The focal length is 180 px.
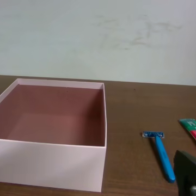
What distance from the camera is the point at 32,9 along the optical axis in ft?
1.714

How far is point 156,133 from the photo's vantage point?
1.239 feet

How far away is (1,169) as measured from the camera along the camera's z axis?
23.9cm

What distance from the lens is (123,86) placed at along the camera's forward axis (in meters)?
0.602

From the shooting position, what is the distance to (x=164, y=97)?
0.552 meters

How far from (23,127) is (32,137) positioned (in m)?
0.040

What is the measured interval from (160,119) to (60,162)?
29.5 centimetres

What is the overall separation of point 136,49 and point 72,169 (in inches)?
18.03

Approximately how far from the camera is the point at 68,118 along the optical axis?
41.6 centimetres

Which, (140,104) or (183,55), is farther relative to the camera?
(183,55)

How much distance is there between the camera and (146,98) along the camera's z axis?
21.15 inches

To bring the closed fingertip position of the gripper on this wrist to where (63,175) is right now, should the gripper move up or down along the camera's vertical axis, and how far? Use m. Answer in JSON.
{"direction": "down", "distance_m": 0.073}

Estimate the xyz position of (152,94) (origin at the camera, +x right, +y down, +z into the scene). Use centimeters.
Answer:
(16.7, -1.3, 56.6)

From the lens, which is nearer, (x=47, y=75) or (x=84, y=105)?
(x=84, y=105)

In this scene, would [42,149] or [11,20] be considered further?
[11,20]

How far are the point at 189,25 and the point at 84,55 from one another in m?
0.325

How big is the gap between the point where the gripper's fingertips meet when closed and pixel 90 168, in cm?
14.9

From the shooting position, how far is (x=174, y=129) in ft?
1.352

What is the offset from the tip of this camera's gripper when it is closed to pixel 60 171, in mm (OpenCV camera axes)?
(-42, 66, 142)

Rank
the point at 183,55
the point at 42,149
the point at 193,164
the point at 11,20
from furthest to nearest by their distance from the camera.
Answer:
the point at 183,55, the point at 11,20, the point at 42,149, the point at 193,164

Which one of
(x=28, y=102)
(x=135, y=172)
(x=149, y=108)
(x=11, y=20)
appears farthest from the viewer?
(x=11, y=20)

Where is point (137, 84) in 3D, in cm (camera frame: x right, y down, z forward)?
(13.2, -4.6, 62.3)

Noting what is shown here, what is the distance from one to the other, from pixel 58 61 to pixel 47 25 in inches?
4.74

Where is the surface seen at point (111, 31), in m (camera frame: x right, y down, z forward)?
(0.040, -0.206, 0.556)

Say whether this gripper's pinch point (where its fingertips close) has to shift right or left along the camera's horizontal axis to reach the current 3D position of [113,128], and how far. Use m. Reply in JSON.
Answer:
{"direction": "right", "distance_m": 0.044}

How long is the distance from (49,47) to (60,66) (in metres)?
0.073

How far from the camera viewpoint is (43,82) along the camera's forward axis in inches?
14.94
